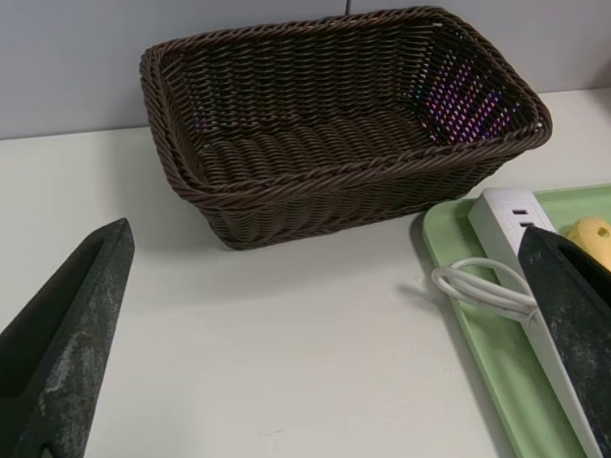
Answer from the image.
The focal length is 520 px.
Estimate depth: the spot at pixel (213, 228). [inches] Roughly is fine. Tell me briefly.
Estimated at 16 inches.
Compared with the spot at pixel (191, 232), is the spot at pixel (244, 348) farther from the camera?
Nope.
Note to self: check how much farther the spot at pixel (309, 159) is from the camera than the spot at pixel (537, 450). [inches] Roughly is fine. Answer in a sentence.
Depth difference is 7 inches.
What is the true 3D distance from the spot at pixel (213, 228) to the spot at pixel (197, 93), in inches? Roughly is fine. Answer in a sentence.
The distance is about 5 inches.
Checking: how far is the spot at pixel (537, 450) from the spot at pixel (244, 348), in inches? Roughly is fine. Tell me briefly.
Somewhere around 8 inches.
